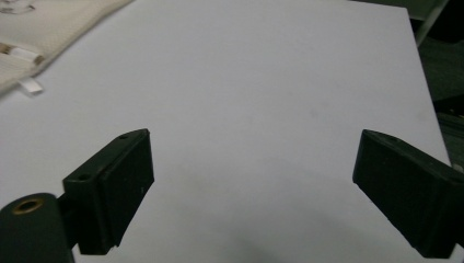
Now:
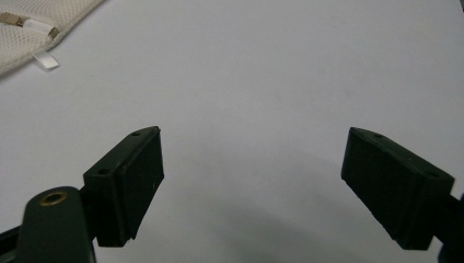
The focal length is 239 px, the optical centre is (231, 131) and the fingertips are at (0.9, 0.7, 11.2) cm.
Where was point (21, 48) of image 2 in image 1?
[6, 74]
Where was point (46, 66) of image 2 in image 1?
[30, 90]
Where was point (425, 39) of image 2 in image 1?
[385, 63]
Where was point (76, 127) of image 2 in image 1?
[58, 151]
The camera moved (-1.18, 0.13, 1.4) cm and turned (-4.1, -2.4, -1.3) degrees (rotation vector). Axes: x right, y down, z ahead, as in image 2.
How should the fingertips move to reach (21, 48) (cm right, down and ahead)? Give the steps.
In image 1: (6, 74)
Lens distortion: small
With the camera's turn undone = (6, 74) rotated by (4.1, 2.4, 1.3) degrees = (21, 53)
Parallax in y = 53 − 48 = 5 px, too small to triangulate
Depth by eye ≈ 22.3 cm
Right of the camera ≈ -19.8 cm
Down from the camera ≈ -7.8 cm
From the fingertips = (right, down, depth) − fingertips = (-19.8, -7.8, 22.3) − (0.9, 0.7, 11.2) = (-20.7, -8.5, 11.1) cm
Between the fingers? no
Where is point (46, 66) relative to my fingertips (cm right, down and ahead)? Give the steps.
In image 1: (30, 90)
Lens distortion: small
With the camera's turn undone = (30, 90) rotated by (4.1, 2.4, 1.3) degrees = (45, 69)
Parallax in y = 69 − 66 = 3 px, too small to triangulate
Depth by eye ≈ 20.8 cm
Right of the camera ≈ -16.3 cm
Down from the camera ≈ -5.7 cm
From the fingertips = (right, down, depth) − fingertips = (-16.3, -5.7, 20.8) − (0.9, 0.7, 11.2) = (-17.2, -6.4, 9.6) cm
Between the fingers? no
